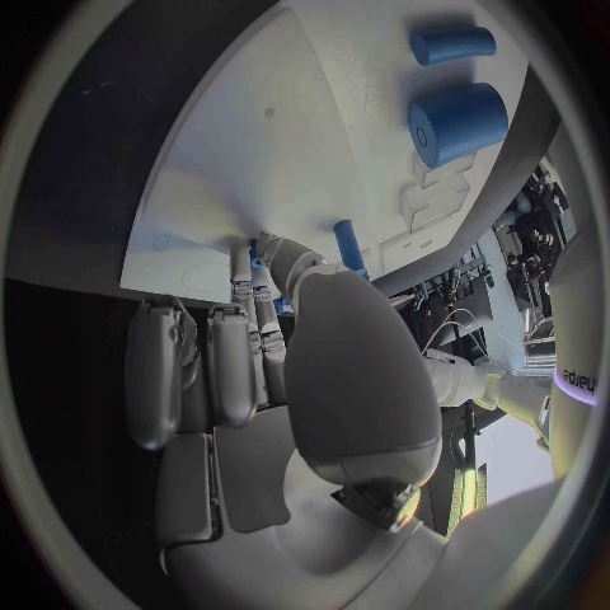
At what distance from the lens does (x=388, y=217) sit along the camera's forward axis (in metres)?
0.159

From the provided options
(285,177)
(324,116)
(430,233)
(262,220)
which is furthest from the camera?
(430,233)

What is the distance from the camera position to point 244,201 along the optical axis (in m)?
0.095

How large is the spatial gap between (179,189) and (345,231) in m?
0.116

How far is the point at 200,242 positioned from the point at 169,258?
0.150ft

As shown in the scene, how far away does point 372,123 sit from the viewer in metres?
0.072

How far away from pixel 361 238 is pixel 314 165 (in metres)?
0.110

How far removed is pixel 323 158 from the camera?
0.087 metres

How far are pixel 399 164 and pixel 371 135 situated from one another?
0.126ft

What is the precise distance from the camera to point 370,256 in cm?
22.7

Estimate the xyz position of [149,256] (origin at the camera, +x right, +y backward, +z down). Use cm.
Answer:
(-13.1, -11.2, -3.4)

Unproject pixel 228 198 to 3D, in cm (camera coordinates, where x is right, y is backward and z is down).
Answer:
(-4.3, -8.9, -5.0)

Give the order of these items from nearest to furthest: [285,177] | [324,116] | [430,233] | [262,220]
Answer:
[324,116], [285,177], [262,220], [430,233]

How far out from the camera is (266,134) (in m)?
0.067

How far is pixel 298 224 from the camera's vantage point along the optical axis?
12.7cm

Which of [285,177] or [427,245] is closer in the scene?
[285,177]

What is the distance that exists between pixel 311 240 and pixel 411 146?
0.337ft

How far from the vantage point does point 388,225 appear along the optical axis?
173 millimetres

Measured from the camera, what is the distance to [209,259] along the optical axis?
0.143m

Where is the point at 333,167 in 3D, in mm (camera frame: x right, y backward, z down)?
(21, -93, -69)

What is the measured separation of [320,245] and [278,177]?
8.2cm

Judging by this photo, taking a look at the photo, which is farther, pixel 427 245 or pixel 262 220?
pixel 427 245
